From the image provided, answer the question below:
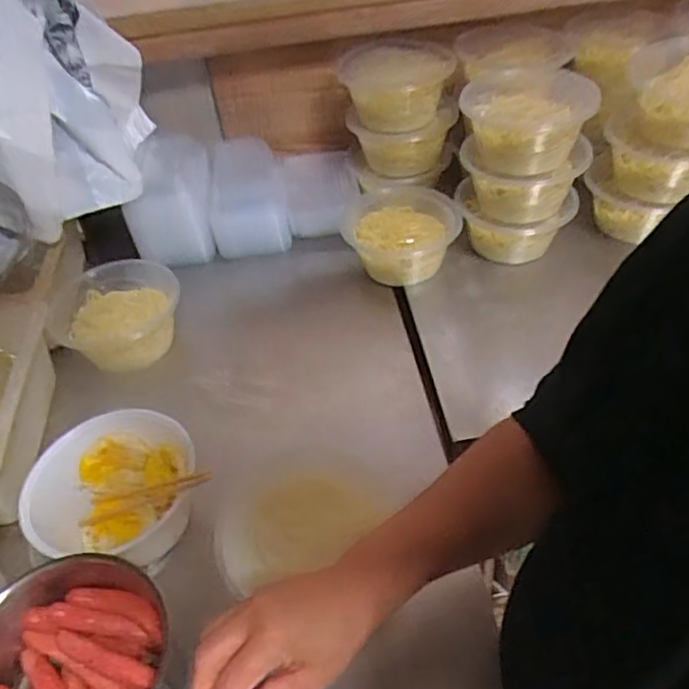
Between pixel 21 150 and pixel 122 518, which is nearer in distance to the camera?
pixel 122 518

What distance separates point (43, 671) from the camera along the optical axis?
1.710 ft

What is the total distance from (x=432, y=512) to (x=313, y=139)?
2.425ft

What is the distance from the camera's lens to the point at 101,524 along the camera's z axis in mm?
649

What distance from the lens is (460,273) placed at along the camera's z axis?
90.1cm

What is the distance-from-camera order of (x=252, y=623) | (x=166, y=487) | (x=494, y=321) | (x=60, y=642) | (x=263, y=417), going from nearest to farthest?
(x=252, y=623)
(x=60, y=642)
(x=166, y=487)
(x=263, y=417)
(x=494, y=321)

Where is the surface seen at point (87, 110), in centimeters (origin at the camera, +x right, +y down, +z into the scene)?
(-33.0, -30.0, 79.5)

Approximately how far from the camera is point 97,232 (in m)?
0.90

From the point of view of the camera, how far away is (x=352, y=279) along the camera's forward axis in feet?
3.13

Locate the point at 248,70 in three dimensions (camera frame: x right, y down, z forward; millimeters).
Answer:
(-148, -422, 955)

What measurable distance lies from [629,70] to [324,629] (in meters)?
0.72

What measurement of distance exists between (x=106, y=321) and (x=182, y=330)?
98 millimetres

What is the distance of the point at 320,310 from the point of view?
91.5 centimetres

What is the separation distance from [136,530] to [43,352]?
29.9 centimetres

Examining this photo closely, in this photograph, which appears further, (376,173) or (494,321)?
(376,173)

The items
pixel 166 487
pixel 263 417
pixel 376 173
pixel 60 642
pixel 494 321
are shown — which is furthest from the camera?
pixel 376 173

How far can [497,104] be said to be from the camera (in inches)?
29.61

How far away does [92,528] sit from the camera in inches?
25.50

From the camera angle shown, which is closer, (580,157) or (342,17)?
(580,157)

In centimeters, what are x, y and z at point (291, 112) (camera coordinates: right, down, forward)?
(-8.1, -35.7, 95.2)

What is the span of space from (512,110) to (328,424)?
439mm

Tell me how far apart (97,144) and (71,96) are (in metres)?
0.07

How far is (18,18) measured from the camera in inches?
28.86
